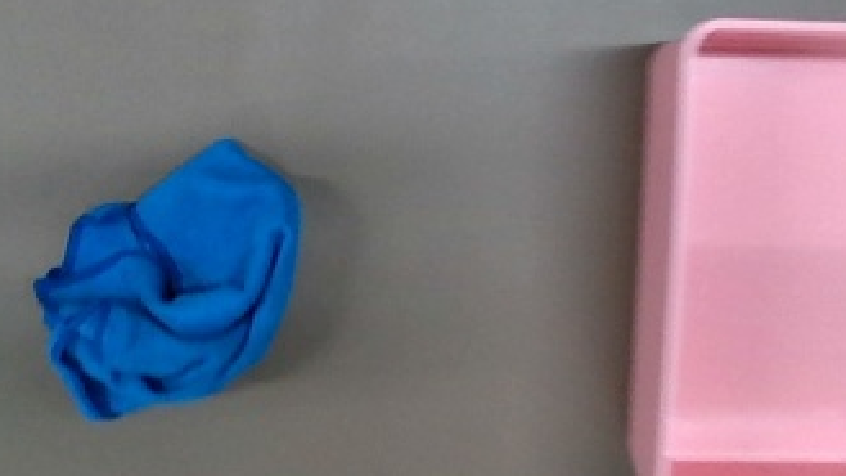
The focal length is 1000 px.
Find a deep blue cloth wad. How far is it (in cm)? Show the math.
Pixel: (168, 292)
Edge pixels: (52, 356), (298, 222)
Apparent size = √((298 − 52)² + (356 − 222)²) = 280 px
Real size ≈ 13.6 cm
Distance from the camera = focal length × real size ÷ apparent size = 1000 × 13.6 ÷ 280 = 48.6 cm
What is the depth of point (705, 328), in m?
0.515
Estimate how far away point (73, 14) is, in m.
0.488
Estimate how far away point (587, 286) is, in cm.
51.4
